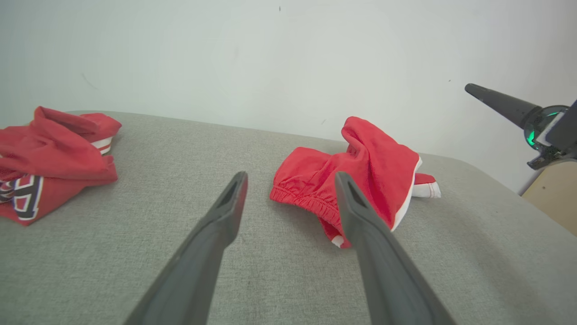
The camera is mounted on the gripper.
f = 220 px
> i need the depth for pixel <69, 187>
19.3 cm
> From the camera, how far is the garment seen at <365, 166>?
28.2 cm
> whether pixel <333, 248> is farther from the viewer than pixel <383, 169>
no
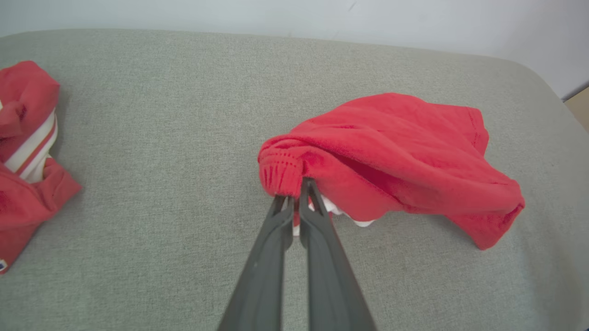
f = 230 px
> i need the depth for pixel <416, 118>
24.1 cm
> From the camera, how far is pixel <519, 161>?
30.0 cm
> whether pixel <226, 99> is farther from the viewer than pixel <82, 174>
yes
